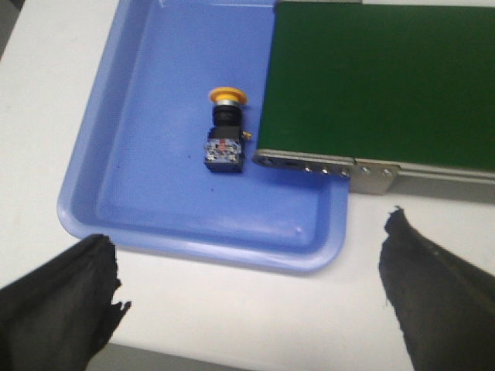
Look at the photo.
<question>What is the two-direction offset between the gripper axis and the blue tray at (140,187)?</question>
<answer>left by 10.3 cm; down by 7.8 cm</answer>
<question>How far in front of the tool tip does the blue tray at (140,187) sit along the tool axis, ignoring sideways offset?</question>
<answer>about 25.4 cm</answer>
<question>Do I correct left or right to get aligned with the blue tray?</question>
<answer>left</answer>
